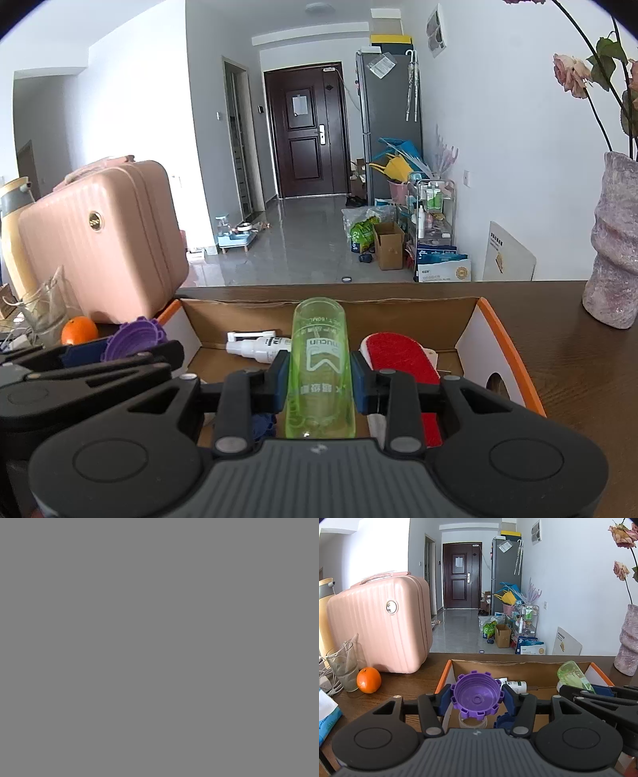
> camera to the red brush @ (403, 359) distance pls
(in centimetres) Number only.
20.7
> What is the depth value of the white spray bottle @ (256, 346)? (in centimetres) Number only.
30.6
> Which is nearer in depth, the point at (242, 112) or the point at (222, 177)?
point at (222, 177)
